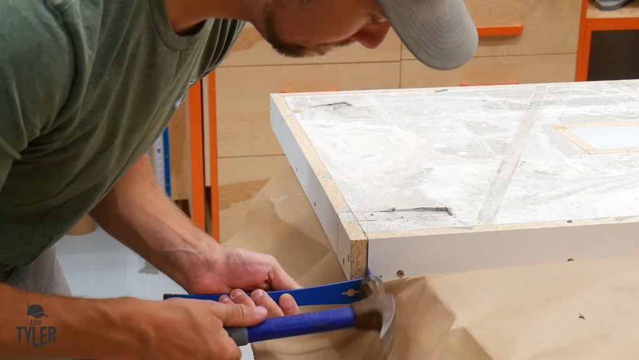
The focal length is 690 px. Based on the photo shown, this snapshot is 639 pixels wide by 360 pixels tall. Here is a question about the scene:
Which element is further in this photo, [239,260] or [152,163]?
[152,163]

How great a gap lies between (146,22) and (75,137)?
0.13 m

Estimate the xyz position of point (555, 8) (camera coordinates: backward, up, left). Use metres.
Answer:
(-2.02, 0.50, -0.68)

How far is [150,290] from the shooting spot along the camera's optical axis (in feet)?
6.61

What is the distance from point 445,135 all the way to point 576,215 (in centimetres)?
31

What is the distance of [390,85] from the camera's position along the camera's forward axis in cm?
205

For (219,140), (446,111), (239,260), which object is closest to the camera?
(239,260)

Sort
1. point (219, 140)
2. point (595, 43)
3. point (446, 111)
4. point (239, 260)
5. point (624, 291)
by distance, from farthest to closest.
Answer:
point (595, 43) → point (219, 140) → point (446, 111) → point (239, 260) → point (624, 291)

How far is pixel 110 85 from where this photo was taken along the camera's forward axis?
0.65 metres

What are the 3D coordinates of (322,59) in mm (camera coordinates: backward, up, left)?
(-1982, 343, -8)

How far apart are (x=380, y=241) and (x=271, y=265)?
20 cm

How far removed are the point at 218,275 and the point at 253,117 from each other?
114 centimetres

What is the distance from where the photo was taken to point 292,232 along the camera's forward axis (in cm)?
105

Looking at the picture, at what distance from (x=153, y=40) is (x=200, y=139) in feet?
4.44

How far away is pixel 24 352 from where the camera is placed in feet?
2.16

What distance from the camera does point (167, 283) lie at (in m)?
2.05

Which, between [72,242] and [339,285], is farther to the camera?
[72,242]

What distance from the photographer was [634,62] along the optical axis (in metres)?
2.37

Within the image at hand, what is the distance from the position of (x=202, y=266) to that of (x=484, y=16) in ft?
4.49

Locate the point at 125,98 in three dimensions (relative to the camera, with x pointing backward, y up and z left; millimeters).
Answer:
(-694, 81, 194)

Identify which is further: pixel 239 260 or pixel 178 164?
pixel 178 164

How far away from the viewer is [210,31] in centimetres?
84

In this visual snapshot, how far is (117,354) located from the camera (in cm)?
70
